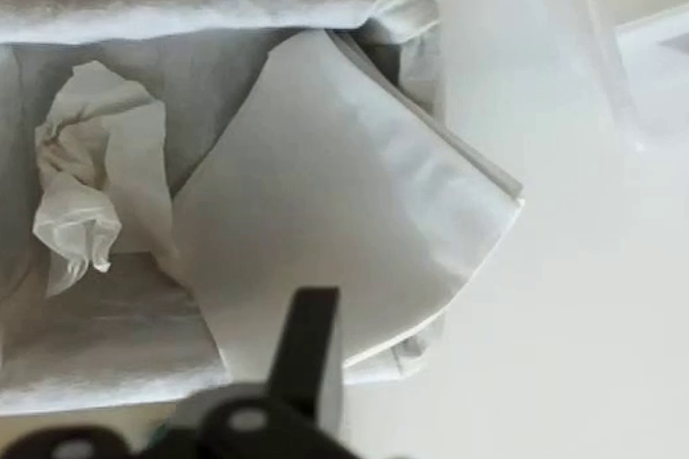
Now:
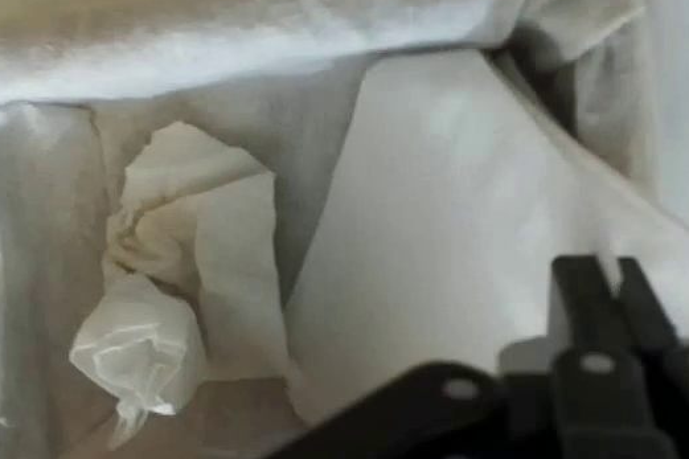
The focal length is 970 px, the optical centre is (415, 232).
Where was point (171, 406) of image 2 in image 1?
[106, 266]
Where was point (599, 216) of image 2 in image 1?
[421, 145]
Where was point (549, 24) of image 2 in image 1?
[387, 21]
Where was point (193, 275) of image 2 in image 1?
[102, 174]
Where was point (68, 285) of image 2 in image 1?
[7, 178]
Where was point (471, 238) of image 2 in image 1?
[323, 151]
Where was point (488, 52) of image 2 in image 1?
[339, 32]
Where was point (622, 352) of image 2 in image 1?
on the gripper
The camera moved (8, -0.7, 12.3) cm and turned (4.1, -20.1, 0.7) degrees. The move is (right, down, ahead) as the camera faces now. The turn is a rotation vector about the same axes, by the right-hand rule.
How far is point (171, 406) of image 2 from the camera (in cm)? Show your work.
In image 1: (106, 266)
Lens distortion: small
Corrected for the turn = (106, 266) rotated by (-4.1, 20.1, -0.7) degrees = (456, 335)
Parallax in x = 456 - 171 = 285 px
Pixels from centre = 456 - 415 = 41 px
Depth = (focal length · move right - pixels from centre · move ahead) / parallax = (970 · 8 - 41 · 12.3) / 285 = (7760 - 504.3) / 285 = 7255.7 / 285 = 25.5 cm
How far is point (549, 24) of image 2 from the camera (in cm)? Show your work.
In image 1: (387, 21)
Lens distortion: small
Corrected for the turn = (387, 21) rotated by (-4.1, 20.1, -0.7) degrees = (734, 82)
Parallax in x = 734 - 549 = 185 px
Pixels from centre = 734 - 415 = 319 px
Depth = (focal length · move right - pixels from centre · move ahead) / parallax = (970 · 8 - 319 · 12.3) / 185 = (7760 - 3923.7) / 185 = 3836.3 / 185 = 20.7 cm
